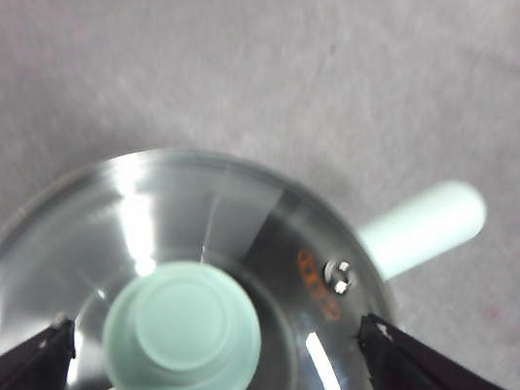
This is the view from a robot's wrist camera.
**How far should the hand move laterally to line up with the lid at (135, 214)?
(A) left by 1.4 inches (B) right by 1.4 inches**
(A) left by 1.4 inches

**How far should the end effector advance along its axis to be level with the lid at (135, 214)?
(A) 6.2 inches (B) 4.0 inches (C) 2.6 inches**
(C) 2.6 inches

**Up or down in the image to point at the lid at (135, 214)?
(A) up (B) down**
(A) up

